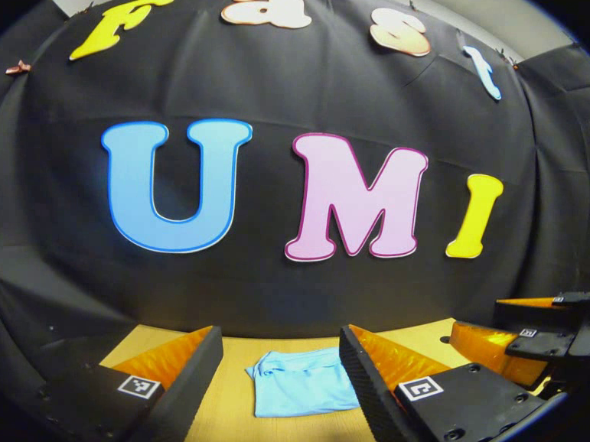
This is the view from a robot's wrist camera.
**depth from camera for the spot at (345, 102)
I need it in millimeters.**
498

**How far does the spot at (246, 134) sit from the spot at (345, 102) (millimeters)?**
240

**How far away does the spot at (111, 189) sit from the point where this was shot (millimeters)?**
425

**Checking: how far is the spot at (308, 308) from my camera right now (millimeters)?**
606

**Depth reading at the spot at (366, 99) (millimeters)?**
504

